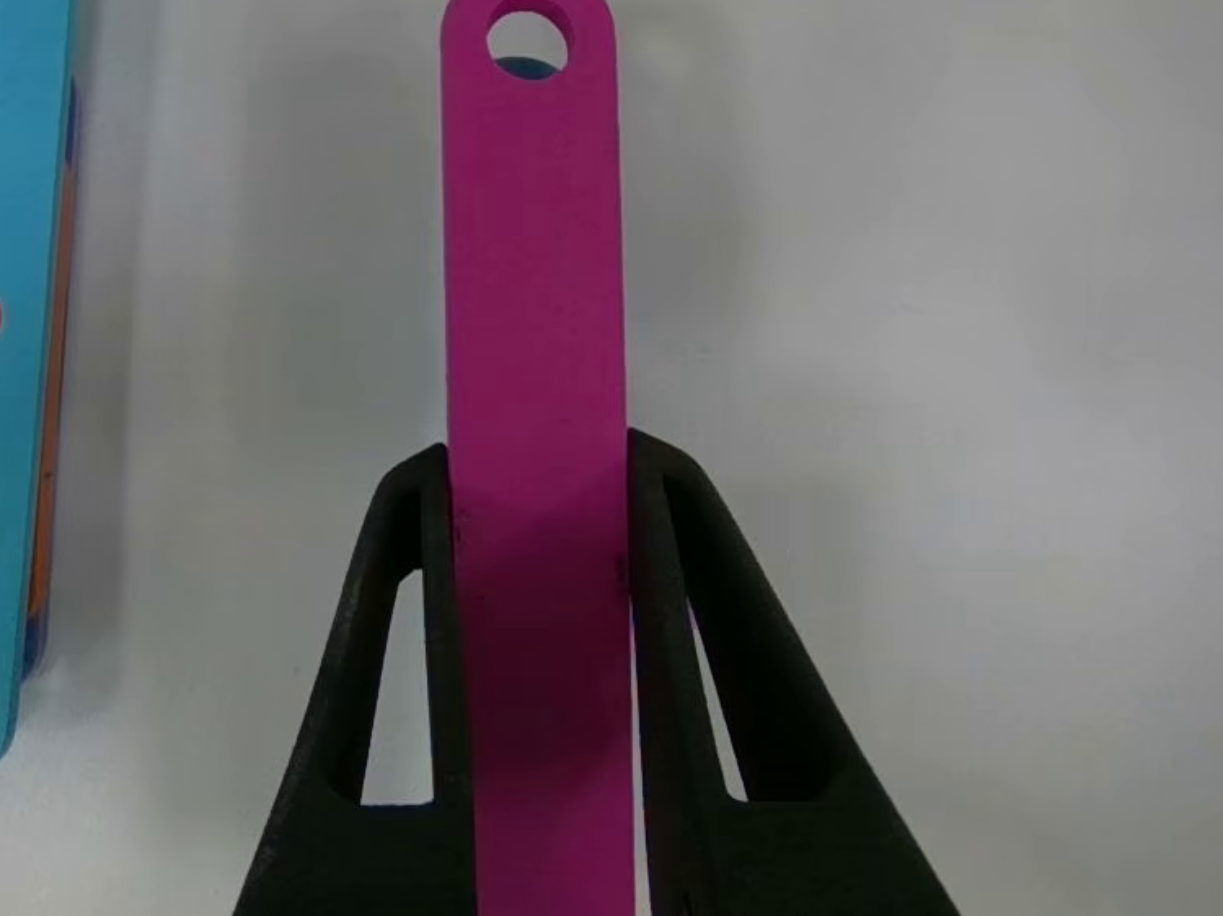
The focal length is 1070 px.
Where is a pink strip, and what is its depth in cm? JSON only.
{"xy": [535, 295], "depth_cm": 12.3}
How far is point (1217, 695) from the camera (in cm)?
16.1
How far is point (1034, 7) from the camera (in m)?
0.154
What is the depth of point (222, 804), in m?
0.150
